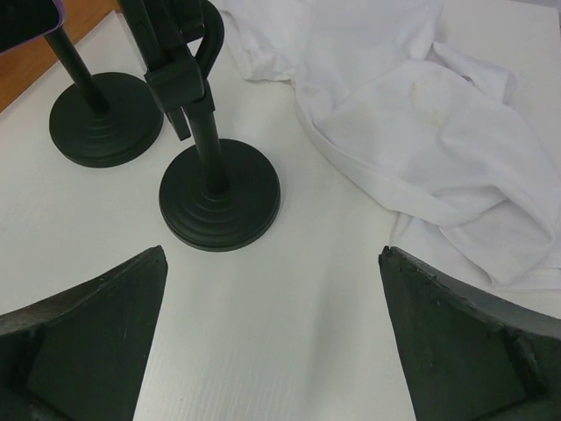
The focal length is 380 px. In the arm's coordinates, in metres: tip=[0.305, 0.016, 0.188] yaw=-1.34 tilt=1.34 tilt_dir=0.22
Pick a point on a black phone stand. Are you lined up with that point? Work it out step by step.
Black phone stand: at (107, 116)
Going straight down, the gripper lands at: (269, 327)
Offset right in the picture ≈ -0.162 m
Offset up in the picture ≈ 0.198 m
Picture right, in the arm's axes = (cos(yaw), sin(yaw)) = (cos(-1.34), sin(-1.34)) = (0.229, -0.973)
Picture up, in the arm's axes = (-sin(yaw), cos(yaw)) = (0.973, 0.229)
Move = offset right × picture right + offset up × picture up = -0.162 × (0.229, -0.973) + 0.198 × (0.973, 0.229) = (0.156, 0.203) m
Goal = tip + move = (0.305, 0.016) + (0.156, 0.203) = (0.461, 0.219) m
Length of the move = √(0.156² + 0.203²) = 0.256 m
Lined up (within 0.02 m)? 0.256 ≥ 0.02, so no
